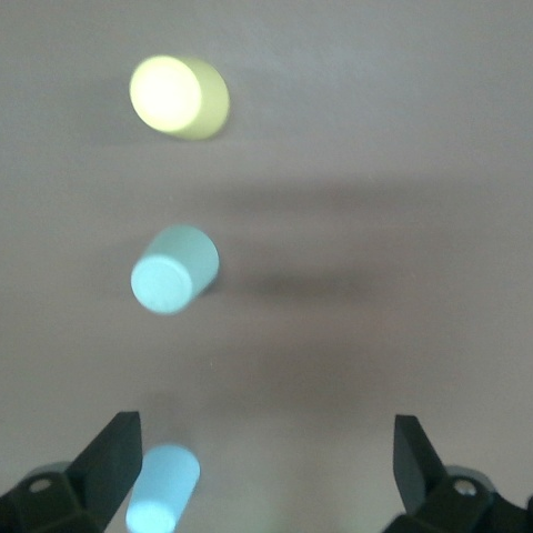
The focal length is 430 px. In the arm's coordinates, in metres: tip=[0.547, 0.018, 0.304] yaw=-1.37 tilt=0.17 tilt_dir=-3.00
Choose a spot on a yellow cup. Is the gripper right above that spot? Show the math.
Yellow cup: pixel (178, 98)
Where the gripper would land: (289, 242)
Gap right in the image ≈ -0.085 m
Gap up in the image ≈ 0.139 m
Image right, in the arm's axes = (cos(yaw), sin(yaw)) = (cos(-1.37), sin(-1.37)) = (0.199, -0.980)
Image up, in the arm's axes = (-sin(yaw), cos(yaw)) = (0.980, 0.199)
Move = gap right × image right + gap up × image up = -0.085 × (0.199, -0.980) + 0.139 × (0.980, 0.199) = (0.119, 0.111) m
Target = tip + move = (0.547, 0.018) + (0.119, 0.111) = (0.666, 0.129) m
Distance to move = √(0.119² + 0.111²) = 0.163 m
Lined up (within 0.02 m)? 0.163 ≥ 0.02, so no
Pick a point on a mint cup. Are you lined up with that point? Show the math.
Mint cup: pixel (173, 269)
Where the gripper would land: (289, 242)
Gap right in the image ≈ -0.102 m
Gap up in the image ≈ -0.004 m
Image right, in the arm's axes = (cos(yaw), sin(yaw)) = (cos(-1.37), sin(-1.37)) = (0.199, -0.980)
Image up, in the arm's axes = (-sin(yaw), cos(yaw)) = (0.980, 0.199)
Move = gap right × image right + gap up × image up = -0.102 × (0.199, -0.980) + (-0.004) × (0.980, 0.199) = (-0.024, 0.099) m
Target = tip + move = (0.547, 0.018) + (-0.024, 0.099) = (0.523, 0.117) m
Distance to move = √((-0.024)² + 0.099²) = 0.102 m
Lined up (within 0.02 m)? 0.102 ≥ 0.02, so no
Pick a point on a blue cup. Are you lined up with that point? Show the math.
Blue cup: pixel (163, 489)
Where the gripper would land: (289, 242)
Gap right in the image ≈ -0.150 m
Gap up in the image ≈ -0.282 m
Image right, in the arm's axes = (cos(yaw), sin(yaw)) = (cos(-1.37), sin(-1.37)) = (0.199, -0.980)
Image up, in the arm's axes = (-sin(yaw), cos(yaw)) = (0.980, 0.199)
Move = gap right × image right + gap up × image up = -0.150 × (0.199, -0.980) + (-0.282) × (0.980, 0.199) = (-0.306, 0.091) m
Target = tip + move = (0.547, 0.018) + (-0.306, 0.091) = (0.241, 0.109) m
Distance to move = √((-0.306)² + 0.091²) = 0.319 m
Lined up (within 0.02 m)? 0.319 ≥ 0.02, so no
